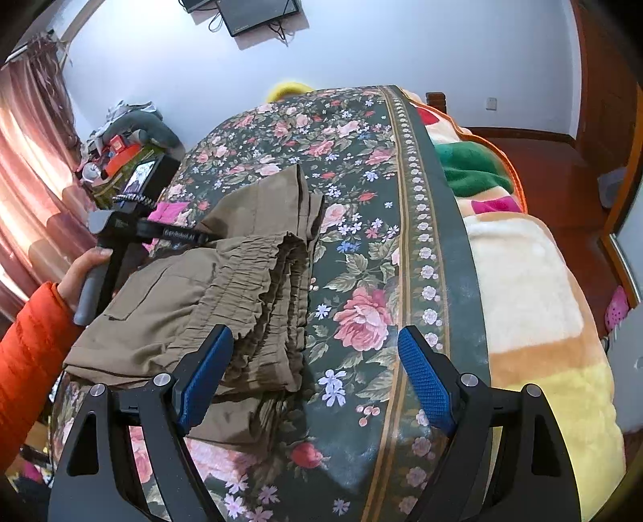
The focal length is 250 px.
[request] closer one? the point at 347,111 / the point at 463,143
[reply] The point at 463,143
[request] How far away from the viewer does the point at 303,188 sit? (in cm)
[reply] 31.3 centimeters
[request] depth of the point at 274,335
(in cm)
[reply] 17.8 centimeters
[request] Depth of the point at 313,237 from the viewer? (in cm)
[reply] 29.5 centimeters
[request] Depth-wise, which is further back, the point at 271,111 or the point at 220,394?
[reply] The point at 271,111
